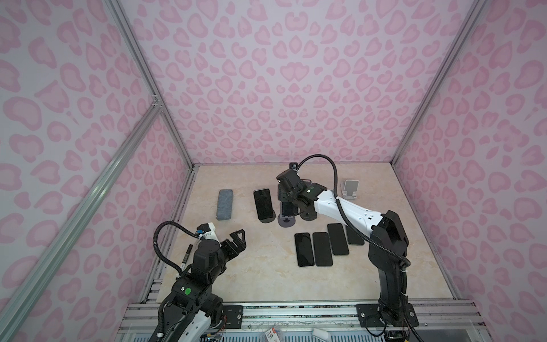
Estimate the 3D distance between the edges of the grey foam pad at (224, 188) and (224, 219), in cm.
16.0
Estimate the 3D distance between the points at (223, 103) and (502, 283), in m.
1.229
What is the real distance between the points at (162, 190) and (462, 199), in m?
1.270
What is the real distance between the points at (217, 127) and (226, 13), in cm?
47.7
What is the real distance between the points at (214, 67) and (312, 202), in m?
0.686
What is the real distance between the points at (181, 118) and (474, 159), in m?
1.231
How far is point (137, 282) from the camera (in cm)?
82.8
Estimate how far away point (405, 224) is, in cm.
99.0
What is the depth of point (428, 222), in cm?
101.0
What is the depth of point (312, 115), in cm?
103.7
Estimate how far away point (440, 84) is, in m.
0.885
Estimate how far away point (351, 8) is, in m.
0.742
